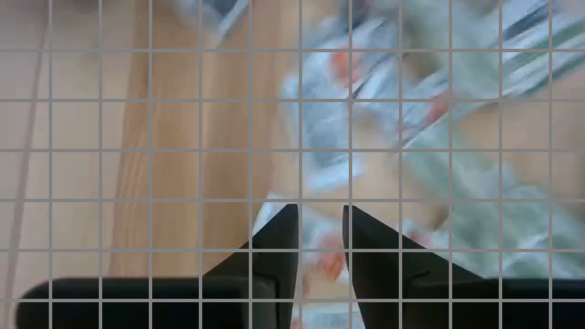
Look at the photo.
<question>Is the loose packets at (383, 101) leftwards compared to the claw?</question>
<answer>no</answer>
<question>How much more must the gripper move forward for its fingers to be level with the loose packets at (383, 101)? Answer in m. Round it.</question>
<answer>0.07 m</answer>
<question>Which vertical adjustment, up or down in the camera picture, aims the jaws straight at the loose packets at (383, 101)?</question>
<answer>up</answer>
